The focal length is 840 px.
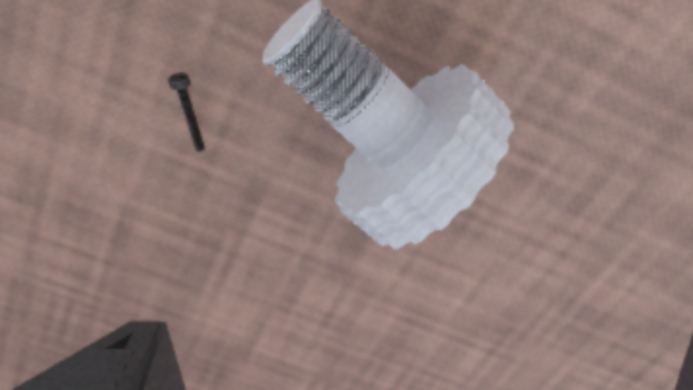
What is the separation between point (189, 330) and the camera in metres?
0.304

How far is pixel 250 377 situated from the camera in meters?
0.317

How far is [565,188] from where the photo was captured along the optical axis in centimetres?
24.2

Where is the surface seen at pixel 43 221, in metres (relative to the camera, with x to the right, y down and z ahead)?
(-0.096, 0.009, 0.280)

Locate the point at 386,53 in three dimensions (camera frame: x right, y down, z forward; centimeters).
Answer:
(1.1, -3.7, 22.4)

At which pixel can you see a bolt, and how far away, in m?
(394,127), 0.199 m

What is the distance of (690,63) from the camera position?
0.212 meters

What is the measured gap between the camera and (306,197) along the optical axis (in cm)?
25.9

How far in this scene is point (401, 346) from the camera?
295mm

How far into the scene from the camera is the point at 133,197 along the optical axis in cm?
26.8

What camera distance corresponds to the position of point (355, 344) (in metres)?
0.297
